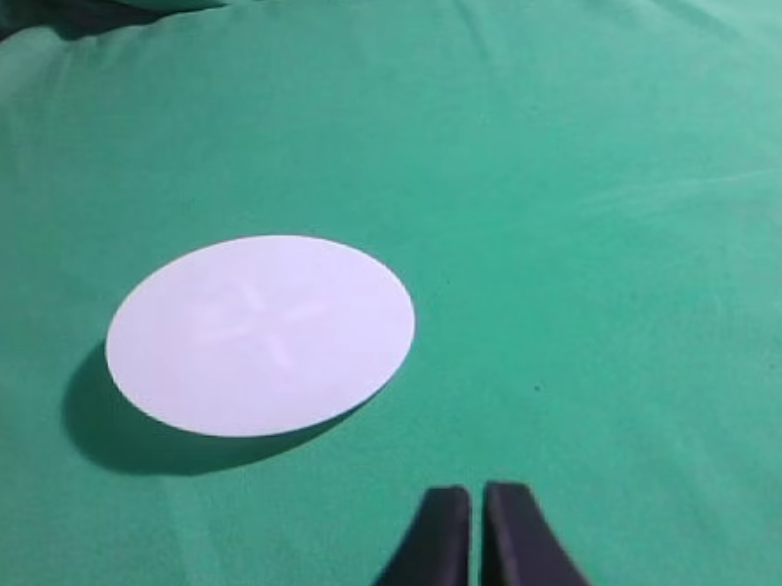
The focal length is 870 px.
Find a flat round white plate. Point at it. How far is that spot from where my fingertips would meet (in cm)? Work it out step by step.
Where the fingertips would meet: at (480, 552), depth ≈ 12.0 cm
Flat round white plate: at (260, 331), depth ≈ 34.3 cm
Forward = object depth − fingertip depth = 34.3 − 12.0 = 22.3 cm
Right of the fingertips ≈ -8.2 cm
Down from the fingertips ≈ -2.8 cm
Straight-line distance = √(forward² + right² + down²) = √(22.3² + (-8.2)² + (-2.8)²) = 23.9 cm
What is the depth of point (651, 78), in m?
0.485
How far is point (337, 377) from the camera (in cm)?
32.3
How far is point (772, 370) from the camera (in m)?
0.306
